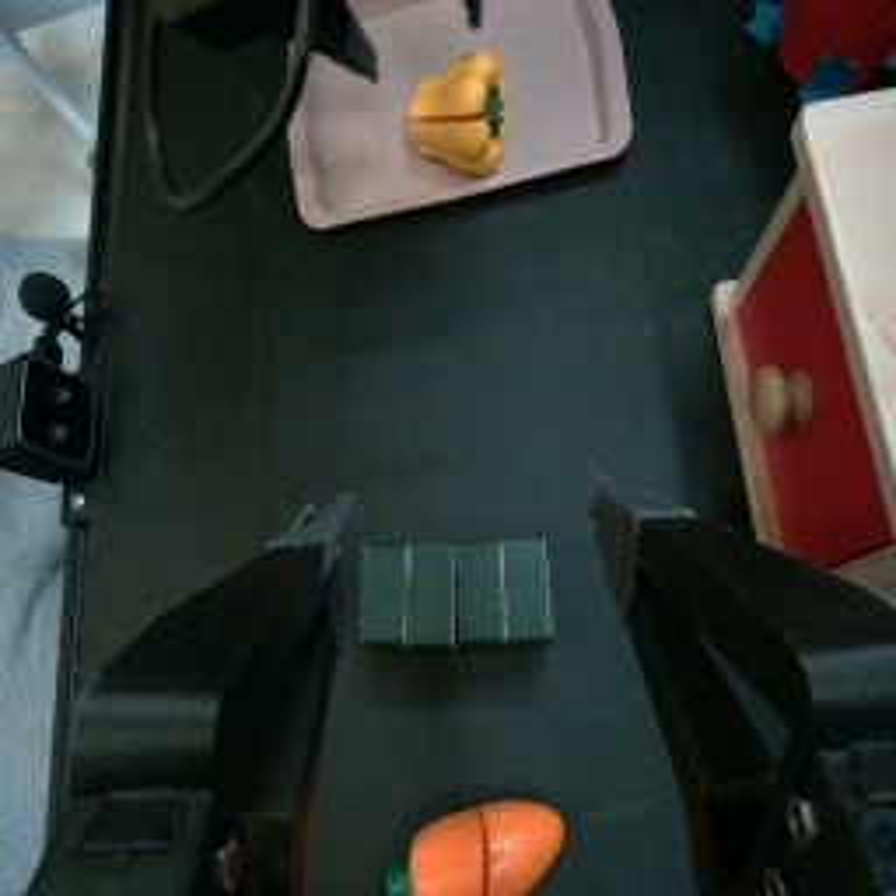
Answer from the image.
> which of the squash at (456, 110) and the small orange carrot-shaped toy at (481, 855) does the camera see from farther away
the squash
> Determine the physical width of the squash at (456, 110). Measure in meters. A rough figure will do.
roughly 0.06 m
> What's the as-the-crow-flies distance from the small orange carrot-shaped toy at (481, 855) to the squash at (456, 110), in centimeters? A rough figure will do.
roughly 30 cm
